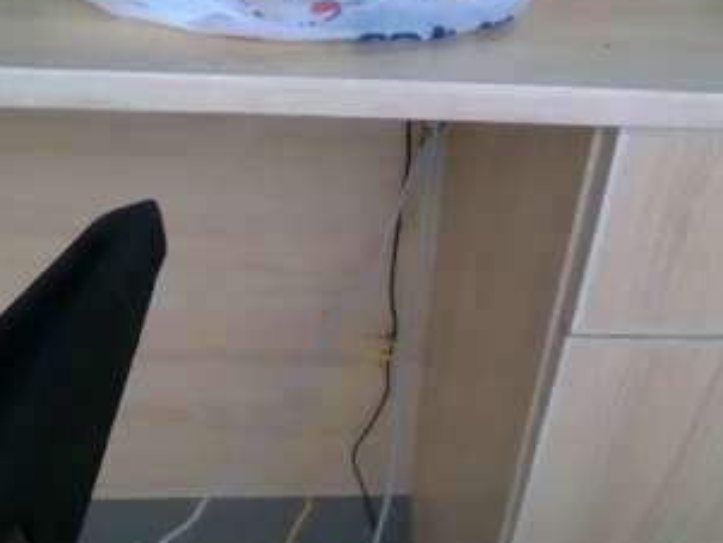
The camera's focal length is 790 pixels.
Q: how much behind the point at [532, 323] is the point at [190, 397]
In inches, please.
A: 25.6
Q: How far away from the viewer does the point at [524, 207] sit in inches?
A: 20.6
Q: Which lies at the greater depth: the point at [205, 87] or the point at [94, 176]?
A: point at [94, 176]
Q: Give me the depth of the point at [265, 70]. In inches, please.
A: 14.2
